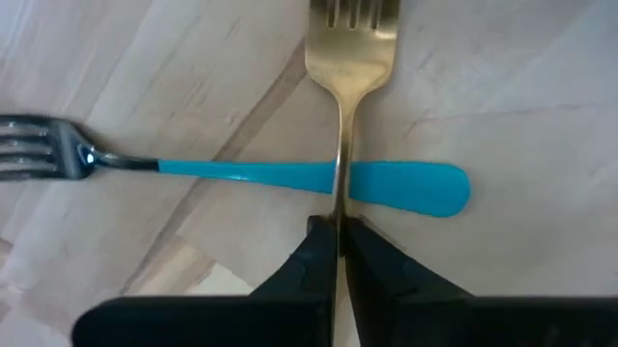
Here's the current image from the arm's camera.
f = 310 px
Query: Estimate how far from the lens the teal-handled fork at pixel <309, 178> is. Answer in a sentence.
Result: The camera sees the teal-handled fork at pixel <309, 178> at a depth of 0.094 m.
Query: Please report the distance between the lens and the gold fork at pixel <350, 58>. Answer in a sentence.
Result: Relative to the camera, the gold fork at pixel <350, 58> sits at a depth of 0.078 m.
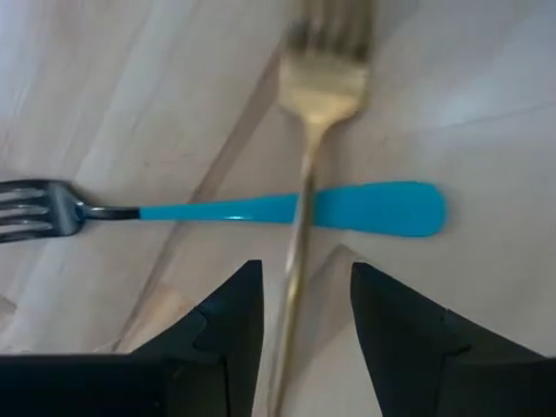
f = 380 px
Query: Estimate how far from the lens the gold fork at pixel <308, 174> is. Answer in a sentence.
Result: The camera sees the gold fork at pixel <308, 174> at a depth of 0.119 m.
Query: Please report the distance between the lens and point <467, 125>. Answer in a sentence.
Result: Relative to the camera, point <467, 125> sits at a depth of 0.109 m.
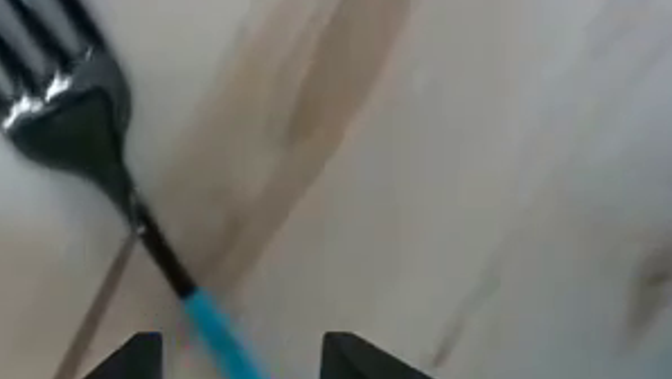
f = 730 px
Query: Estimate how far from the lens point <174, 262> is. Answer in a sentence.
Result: The camera sees point <174, 262> at a depth of 0.119 m.
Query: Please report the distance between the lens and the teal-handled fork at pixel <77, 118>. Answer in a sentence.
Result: Relative to the camera, the teal-handled fork at pixel <77, 118> sits at a depth of 0.113 m.
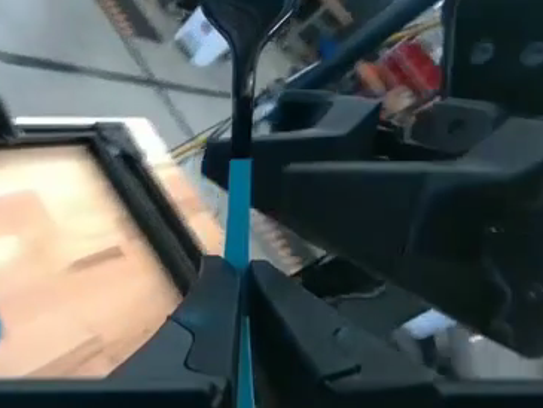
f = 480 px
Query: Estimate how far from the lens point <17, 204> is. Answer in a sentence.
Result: The camera sees point <17, 204> at a depth of 0.441 m.
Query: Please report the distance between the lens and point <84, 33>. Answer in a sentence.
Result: Relative to the camera, point <84, 33> sits at a depth of 2.744 m.
